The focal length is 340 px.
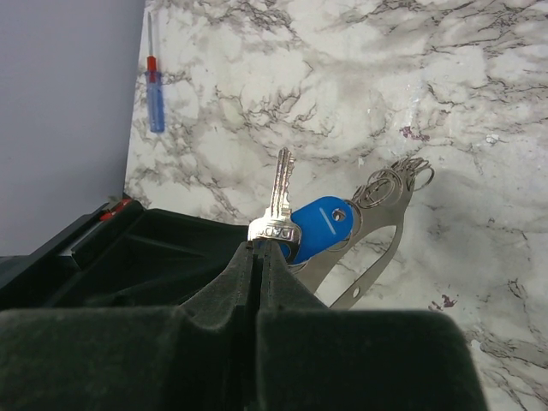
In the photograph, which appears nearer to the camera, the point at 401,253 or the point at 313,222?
the point at 313,222

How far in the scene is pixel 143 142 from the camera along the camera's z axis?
0.58 m

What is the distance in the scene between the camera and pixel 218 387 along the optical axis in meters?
0.06

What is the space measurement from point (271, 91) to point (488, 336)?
300 mm

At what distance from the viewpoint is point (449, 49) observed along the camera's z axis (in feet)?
0.80

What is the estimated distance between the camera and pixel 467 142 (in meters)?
0.24

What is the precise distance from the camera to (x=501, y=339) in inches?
8.97

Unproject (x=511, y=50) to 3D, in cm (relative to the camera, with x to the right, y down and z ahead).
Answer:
(15.5, -10.4, 21.8)

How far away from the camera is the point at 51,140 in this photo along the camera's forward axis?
58.7 cm

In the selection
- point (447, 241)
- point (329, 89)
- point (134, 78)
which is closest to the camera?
point (447, 241)

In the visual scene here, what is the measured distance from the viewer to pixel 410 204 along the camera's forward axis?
0.879 feet

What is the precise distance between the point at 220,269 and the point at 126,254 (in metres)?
0.05

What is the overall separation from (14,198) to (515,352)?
0.72m

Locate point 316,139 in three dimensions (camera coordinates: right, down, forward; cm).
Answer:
(3.9, -6.8, 33.0)

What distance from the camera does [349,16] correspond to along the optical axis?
0.30 metres

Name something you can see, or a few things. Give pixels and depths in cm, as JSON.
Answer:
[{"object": "screwdriver", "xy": [155, 86], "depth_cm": 53.0}, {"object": "key", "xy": [282, 183], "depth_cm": 17.4}]

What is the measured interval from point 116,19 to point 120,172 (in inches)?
11.18

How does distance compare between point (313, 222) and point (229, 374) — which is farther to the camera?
point (313, 222)
